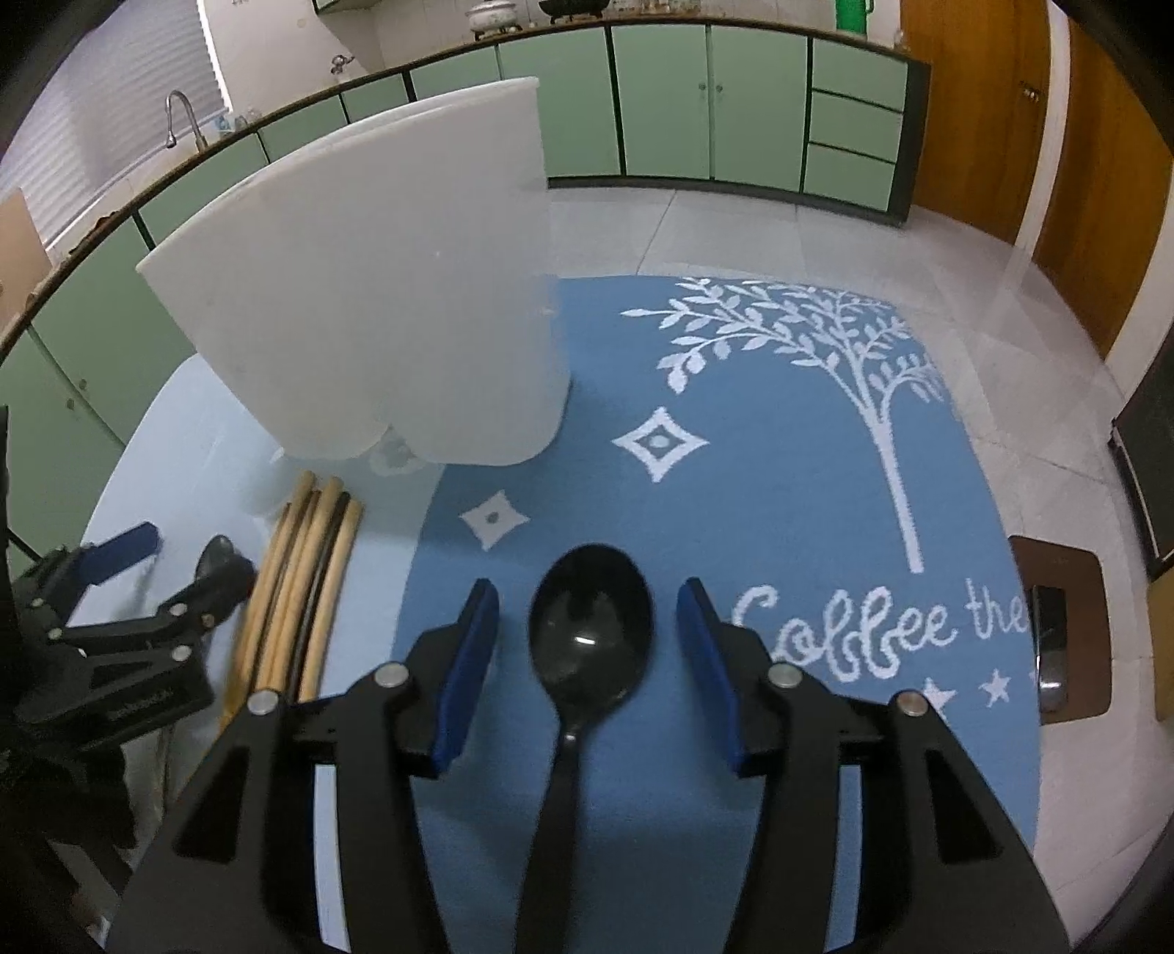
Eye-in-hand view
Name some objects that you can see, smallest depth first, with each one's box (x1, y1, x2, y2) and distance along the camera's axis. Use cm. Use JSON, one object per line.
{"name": "white plastic container", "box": [139, 78, 569, 465], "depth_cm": 9.0}
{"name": "black spoon", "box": [514, 545, 653, 954], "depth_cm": 11.4}
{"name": "wooden chopstick", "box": [296, 498, 363, 702], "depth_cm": 11.7}
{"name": "wooden chopstick", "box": [220, 471, 315, 731], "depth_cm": 12.6}

